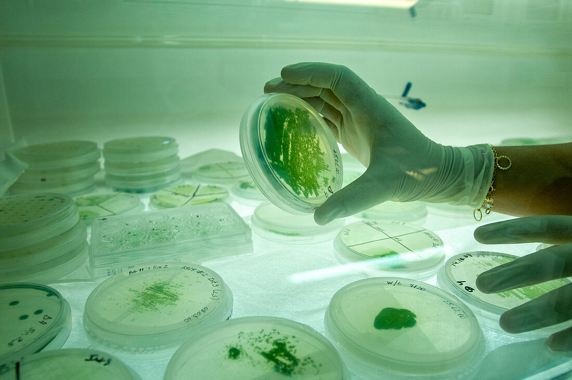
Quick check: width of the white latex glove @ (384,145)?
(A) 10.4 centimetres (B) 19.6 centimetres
(A)
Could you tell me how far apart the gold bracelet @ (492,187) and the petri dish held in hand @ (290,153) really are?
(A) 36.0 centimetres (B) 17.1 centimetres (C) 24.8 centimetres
(B)
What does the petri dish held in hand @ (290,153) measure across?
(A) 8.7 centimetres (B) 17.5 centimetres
(A)
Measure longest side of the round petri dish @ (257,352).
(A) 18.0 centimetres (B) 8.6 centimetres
(B)
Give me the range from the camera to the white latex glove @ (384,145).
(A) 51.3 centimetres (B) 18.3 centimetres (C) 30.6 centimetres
(C)
